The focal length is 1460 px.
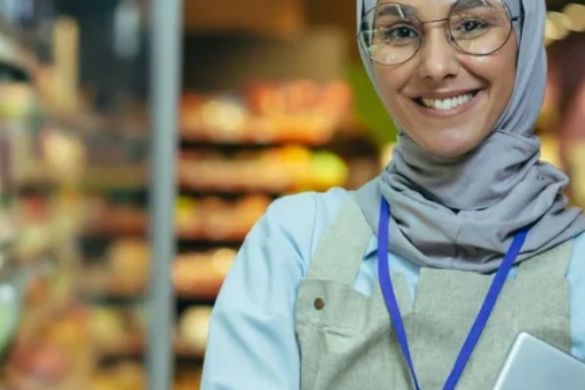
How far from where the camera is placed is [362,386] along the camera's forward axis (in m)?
1.44

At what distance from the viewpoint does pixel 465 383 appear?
1438 millimetres

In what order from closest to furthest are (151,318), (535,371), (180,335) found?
(535,371) → (151,318) → (180,335)

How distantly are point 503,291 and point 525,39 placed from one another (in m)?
0.26

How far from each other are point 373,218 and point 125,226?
5.08m

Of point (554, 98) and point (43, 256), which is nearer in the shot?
point (43, 256)

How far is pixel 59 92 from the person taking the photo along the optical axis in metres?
4.58

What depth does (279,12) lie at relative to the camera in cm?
1009

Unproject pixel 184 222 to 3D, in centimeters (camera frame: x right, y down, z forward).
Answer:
(-71, 18, 959)

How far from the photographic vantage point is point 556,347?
138cm

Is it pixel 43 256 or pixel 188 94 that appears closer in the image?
pixel 43 256

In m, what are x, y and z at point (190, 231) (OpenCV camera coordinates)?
(-0.68, 0.25, 9.64)

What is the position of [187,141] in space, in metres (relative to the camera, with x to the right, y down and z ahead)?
(-0.71, -0.36, 9.81)

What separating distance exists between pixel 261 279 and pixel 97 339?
430 cm

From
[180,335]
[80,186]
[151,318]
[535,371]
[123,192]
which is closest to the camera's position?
[535,371]

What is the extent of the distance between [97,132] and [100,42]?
1.19 ft

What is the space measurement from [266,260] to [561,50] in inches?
598

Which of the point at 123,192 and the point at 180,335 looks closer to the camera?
the point at 123,192

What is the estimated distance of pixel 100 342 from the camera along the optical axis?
19.0ft

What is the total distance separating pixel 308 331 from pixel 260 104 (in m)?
8.37

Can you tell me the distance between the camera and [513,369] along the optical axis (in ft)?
4.50

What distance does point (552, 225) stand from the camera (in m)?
1.50

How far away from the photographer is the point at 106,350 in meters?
5.98
